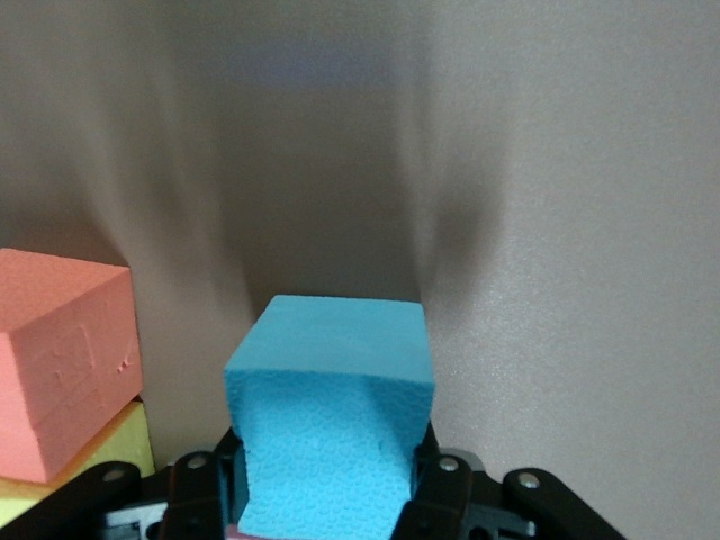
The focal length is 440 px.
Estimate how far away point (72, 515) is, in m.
0.09
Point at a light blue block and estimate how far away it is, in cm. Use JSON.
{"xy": [332, 417], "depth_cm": 12.2}
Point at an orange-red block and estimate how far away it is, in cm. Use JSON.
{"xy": [62, 354], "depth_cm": 15.3}
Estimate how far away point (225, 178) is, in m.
0.17
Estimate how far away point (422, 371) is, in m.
0.12
